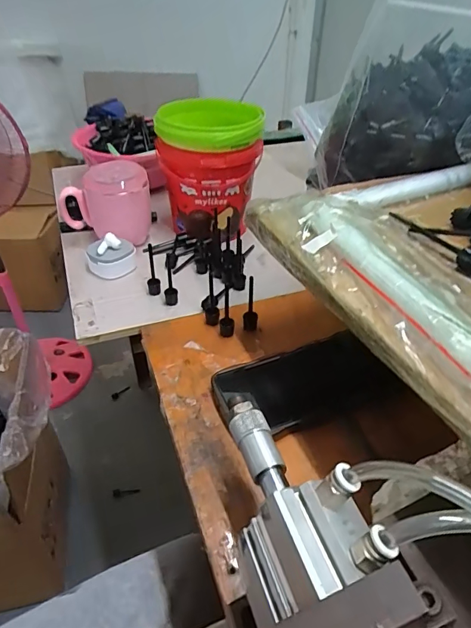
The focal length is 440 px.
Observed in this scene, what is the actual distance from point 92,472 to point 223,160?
915mm

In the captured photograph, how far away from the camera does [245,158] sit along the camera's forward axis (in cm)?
52.4

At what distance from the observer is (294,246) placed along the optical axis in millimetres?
329

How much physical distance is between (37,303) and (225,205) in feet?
4.057

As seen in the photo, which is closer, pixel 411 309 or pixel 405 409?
pixel 411 309

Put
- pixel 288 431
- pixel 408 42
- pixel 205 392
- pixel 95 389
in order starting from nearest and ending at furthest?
pixel 288 431
pixel 205 392
pixel 408 42
pixel 95 389

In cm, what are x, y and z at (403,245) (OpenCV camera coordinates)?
(12.1, -4.9, 31.3)

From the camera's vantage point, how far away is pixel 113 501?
1050 millimetres

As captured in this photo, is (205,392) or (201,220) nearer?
(205,392)

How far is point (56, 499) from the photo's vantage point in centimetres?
90.1

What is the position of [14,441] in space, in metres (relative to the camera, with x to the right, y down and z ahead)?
(-0.332, 0.191, 0.653)

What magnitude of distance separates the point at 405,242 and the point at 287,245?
86mm

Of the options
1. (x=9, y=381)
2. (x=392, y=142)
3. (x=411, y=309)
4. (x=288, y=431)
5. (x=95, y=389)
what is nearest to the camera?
(x=411, y=309)

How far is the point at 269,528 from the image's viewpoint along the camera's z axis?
0.709 feet

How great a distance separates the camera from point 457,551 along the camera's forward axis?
23.7 cm

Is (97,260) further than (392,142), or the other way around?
(97,260)

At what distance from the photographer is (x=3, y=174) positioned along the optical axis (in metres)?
0.997

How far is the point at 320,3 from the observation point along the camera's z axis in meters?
1.491

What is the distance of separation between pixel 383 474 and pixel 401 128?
0.345 m

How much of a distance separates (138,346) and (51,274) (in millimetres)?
553

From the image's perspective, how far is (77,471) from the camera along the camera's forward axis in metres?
1.120

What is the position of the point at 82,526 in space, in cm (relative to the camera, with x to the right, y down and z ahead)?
(-35.3, 49.0, 100.5)

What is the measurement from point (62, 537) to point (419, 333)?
0.914 m
